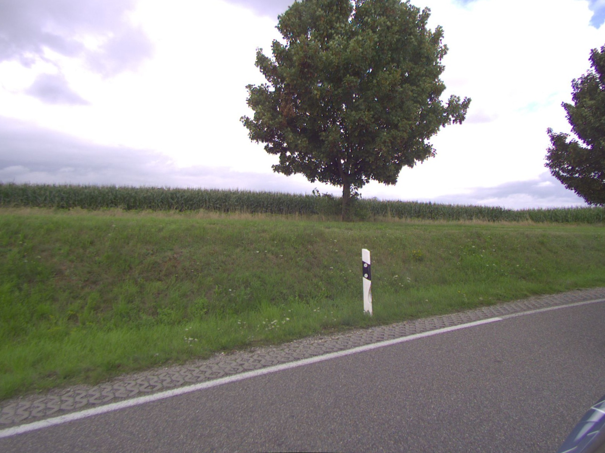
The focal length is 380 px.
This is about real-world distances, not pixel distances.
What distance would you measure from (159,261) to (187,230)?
121 centimetres

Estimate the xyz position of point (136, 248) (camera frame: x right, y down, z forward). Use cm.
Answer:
(-308, 39, 697)

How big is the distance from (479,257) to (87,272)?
363 inches

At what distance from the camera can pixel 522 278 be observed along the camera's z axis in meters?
9.68

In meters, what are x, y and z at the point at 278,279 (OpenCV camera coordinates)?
(-0.47, 1.01, 7.40)

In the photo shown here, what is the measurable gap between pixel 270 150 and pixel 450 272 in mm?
11524

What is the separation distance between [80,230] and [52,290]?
5.52 ft

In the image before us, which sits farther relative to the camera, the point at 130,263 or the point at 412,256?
the point at 412,256

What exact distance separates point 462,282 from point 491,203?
104 ft

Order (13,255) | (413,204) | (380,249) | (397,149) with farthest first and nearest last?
(413,204)
(397,149)
(380,249)
(13,255)

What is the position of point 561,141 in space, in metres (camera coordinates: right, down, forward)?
(17.47, -5.54, 25.33)

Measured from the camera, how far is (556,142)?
26.4m

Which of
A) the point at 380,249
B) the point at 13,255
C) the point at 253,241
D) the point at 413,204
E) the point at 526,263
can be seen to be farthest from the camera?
the point at 413,204

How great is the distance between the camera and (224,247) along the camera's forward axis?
7.94 metres

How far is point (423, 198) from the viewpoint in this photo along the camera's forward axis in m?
33.6

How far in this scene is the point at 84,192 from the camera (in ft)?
74.5

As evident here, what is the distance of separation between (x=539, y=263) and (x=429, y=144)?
6822 millimetres

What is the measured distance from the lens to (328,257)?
862cm

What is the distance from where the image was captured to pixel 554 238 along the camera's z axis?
12.4 m

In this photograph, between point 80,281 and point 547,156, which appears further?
point 547,156

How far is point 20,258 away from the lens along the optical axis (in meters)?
5.97

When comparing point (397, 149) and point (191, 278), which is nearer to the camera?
point (191, 278)

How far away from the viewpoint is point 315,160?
54.4ft
